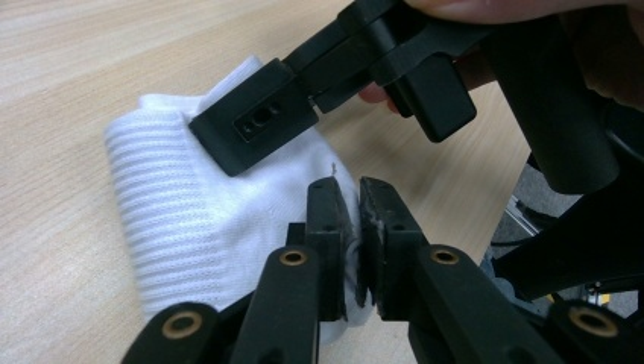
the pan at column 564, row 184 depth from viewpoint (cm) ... not found
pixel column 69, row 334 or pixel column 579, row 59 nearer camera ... pixel column 69, row 334
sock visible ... 1
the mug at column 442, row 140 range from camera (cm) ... not in view
